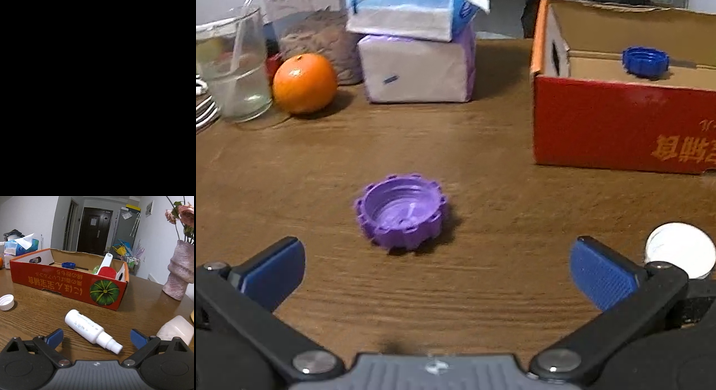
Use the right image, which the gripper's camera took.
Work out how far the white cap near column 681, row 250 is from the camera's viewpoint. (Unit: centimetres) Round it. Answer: 19 centimetres
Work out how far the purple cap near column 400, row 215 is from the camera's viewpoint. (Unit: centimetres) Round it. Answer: 25 centimetres
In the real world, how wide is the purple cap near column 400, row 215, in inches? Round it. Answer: 2 inches
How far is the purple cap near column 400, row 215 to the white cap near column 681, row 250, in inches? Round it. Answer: 7 inches
